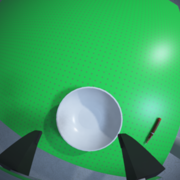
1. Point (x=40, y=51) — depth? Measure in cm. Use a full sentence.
From where the picture was taken, point (x=40, y=51) is about 31.5 cm away.
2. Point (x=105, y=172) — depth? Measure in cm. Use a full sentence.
From where the picture was taken, point (x=105, y=172) is about 25.5 cm away.
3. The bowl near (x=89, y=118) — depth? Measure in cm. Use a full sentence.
From where the picture was taken, the bowl near (x=89, y=118) is about 27.6 cm away.
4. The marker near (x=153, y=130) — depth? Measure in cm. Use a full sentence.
From where the picture was taken, the marker near (x=153, y=130) is about 25.3 cm away.
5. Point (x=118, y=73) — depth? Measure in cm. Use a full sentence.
From where the picture was taken, point (x=118, y=73) is about 28.9 cm away.
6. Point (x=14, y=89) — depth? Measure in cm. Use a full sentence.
From where the picture was taken, point (x=14, y=89) is about 30.5 cm away.
